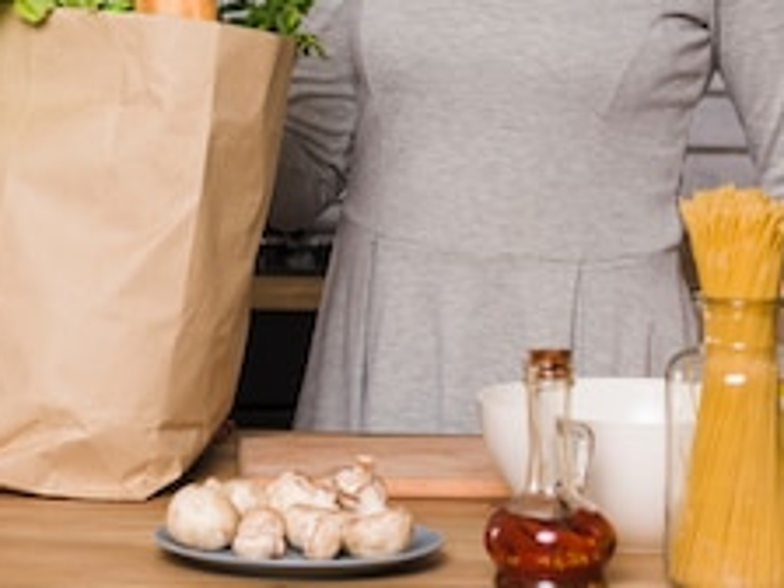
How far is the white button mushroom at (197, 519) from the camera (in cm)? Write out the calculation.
Edges: (164, 514), (240, 514)
Physical size ≈ 5.3 cm
Size in the image = 240 − 164 = 76 px
Focal length ≈ 2980 px
Depth = focal length × physical size / size in the image = 2980 × 5.3 / 76 = 207.8 cm
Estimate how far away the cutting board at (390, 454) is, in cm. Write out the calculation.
Edges: (237, 463), (500, 468)
Physical size ≈ 21.3 cm
Size in the image = √((500 − 237)² + (468 − 463)²) = 263 px
Depth = focal length × physical size / size in the image = 2980 × 21.3 / 263 = 241.3 cm
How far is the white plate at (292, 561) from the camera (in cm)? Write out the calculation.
Edges: (164, 556), (444, 550)
Physical size ≈ 19.4 cm
Size in the image = √((444 − 164)² + (556 − 550)²) = 280 px
Depth = focal length × physical size / size in the image = 2980 × 19.4 / 280 = 206.5 cm
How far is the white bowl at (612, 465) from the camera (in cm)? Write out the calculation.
Edges: (481, 434), (667, 434)
Physical size ≈ 13.5 cm
Size in the image = 667 − 481 = 186 px
Depth = focal length × physical size / size in the image = 2980 × 13.5 / 186 = 216.3 cm
